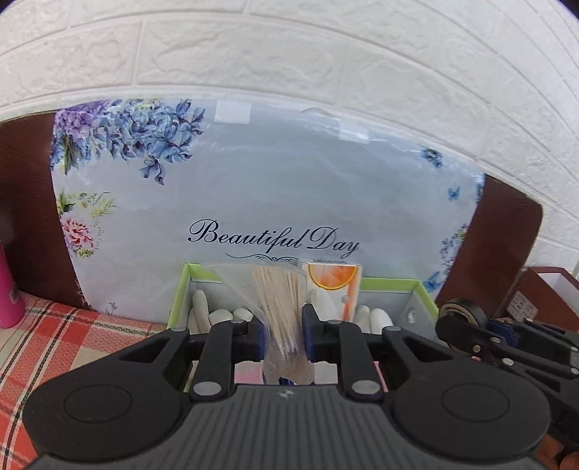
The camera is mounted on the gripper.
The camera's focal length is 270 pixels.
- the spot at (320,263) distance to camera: 26.4 centimeters.
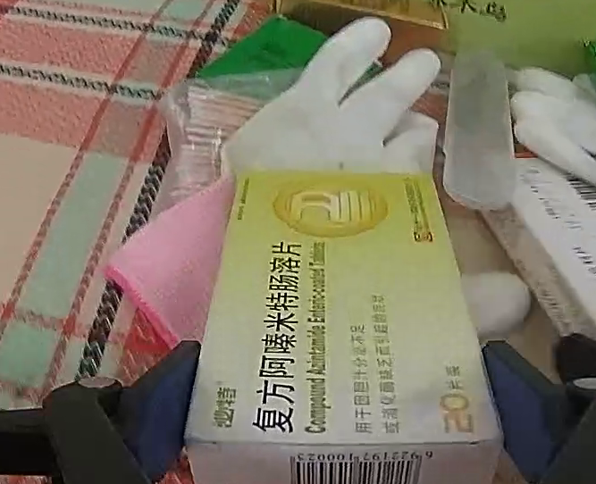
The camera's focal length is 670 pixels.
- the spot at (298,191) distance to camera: 17.9 centimeters.
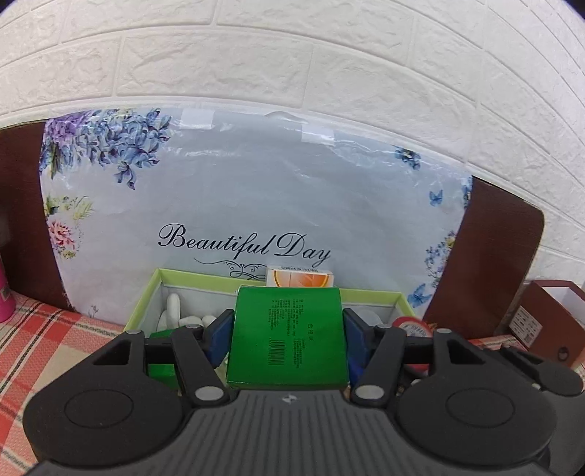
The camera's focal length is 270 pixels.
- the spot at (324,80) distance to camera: 21.8 centimeters.
